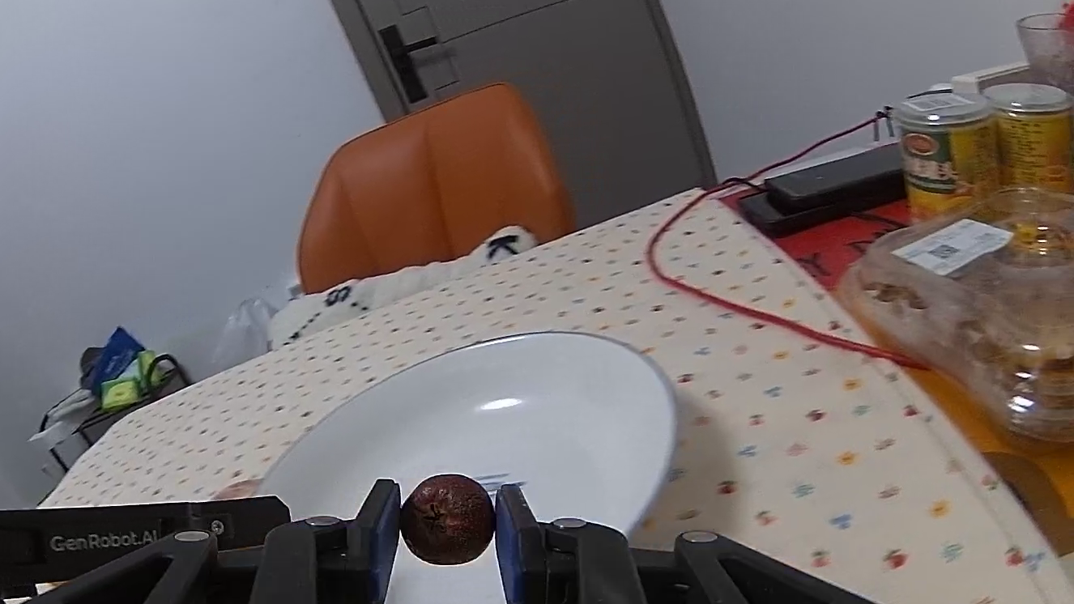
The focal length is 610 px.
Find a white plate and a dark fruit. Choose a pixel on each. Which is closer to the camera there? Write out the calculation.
White plate: pixel (571, 417), depth ~ 29.0 cm
Dark fruit: pixel (445, 523), depth ~ 12.5 cm
Compare the depths: 12.5 < 29.0
Answer: dark fruit
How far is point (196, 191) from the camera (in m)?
1.745
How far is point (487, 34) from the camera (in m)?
1.553
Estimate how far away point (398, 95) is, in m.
1.629
